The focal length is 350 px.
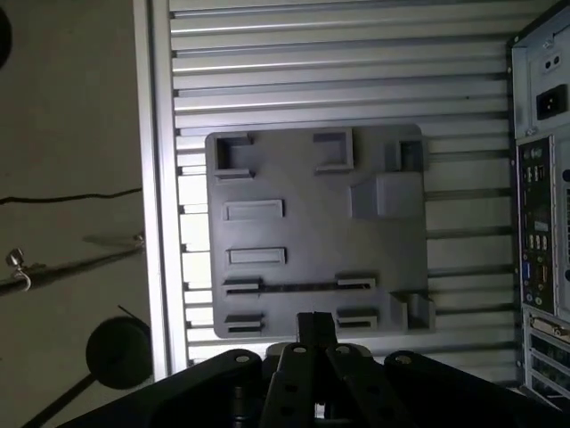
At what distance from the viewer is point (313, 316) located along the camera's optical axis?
157 mm

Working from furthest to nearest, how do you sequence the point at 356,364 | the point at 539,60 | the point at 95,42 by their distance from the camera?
the point at 95,42 > the point at 539,60 > the point at 356,364

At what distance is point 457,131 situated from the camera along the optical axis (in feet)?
1.17

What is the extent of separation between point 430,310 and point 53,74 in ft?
4.45

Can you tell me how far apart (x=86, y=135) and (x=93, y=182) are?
156mm

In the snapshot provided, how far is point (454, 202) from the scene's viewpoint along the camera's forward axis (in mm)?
358

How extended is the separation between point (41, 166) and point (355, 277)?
1235mm

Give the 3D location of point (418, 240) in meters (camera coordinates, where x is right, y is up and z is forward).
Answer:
(0.134, -0.023, 0.354)

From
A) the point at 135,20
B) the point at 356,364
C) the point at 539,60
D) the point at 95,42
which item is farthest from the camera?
the point at 95,42

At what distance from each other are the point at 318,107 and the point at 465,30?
0.17 metres

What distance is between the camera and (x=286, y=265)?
0.35 m

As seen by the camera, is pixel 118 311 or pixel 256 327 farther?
pixel 118 311

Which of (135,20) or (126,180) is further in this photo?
(126,180)

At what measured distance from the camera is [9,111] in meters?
1.17

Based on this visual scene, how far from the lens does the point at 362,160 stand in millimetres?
351

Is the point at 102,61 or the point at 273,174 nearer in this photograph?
the point at 273,174

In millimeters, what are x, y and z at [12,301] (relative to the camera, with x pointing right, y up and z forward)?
(-921, -284, 1176)

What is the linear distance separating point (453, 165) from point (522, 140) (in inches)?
2.58

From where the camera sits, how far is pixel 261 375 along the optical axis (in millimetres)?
113

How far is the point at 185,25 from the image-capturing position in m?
0.36

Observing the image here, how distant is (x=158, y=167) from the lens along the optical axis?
1.192 ft

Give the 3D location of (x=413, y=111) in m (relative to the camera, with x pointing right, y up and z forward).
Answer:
(0.130, 0.108, 0.357)

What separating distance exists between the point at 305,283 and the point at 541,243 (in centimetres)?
21.9
